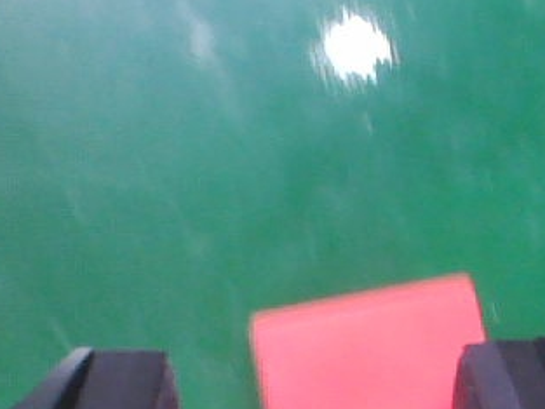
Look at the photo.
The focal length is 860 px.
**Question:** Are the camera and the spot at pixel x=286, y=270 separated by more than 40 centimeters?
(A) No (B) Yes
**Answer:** (A)

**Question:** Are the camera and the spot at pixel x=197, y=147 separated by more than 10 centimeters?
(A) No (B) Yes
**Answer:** (B)

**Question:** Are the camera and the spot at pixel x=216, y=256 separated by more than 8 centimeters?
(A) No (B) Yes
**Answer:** (B)

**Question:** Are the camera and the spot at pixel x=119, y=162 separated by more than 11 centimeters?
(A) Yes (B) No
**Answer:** (A)

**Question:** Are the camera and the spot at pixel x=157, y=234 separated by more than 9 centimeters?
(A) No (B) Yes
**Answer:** (B)

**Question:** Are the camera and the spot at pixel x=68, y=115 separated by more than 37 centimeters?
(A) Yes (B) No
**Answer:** (B)

